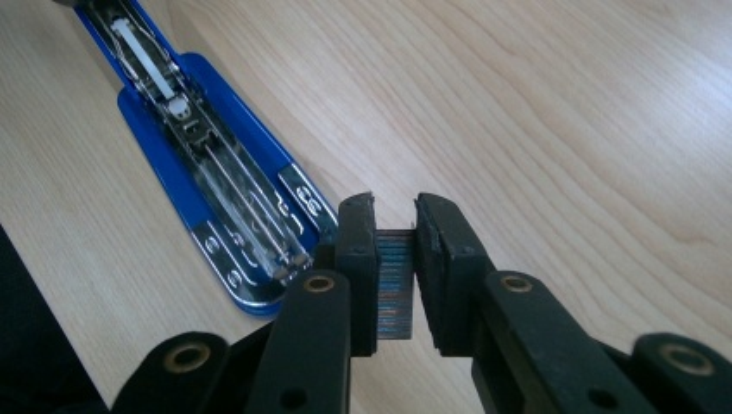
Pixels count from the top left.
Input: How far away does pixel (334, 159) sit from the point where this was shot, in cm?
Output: The camera is 18.6 cm from pixel (334, 159).
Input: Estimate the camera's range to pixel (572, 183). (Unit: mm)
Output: It's 187 mm away.
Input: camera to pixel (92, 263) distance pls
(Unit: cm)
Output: It's 16.7 cm away.
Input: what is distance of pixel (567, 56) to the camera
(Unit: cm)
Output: It's roughly 20.9 cm from the lens.
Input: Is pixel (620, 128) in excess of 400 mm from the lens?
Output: No.
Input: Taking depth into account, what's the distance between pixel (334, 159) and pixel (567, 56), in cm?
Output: Looks like 14.4 cm.
